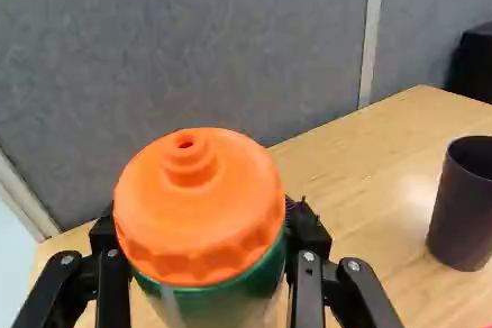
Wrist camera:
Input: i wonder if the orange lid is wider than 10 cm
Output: no
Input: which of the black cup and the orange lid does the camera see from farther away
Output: black cup
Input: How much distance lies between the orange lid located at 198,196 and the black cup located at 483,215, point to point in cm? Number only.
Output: 37.3
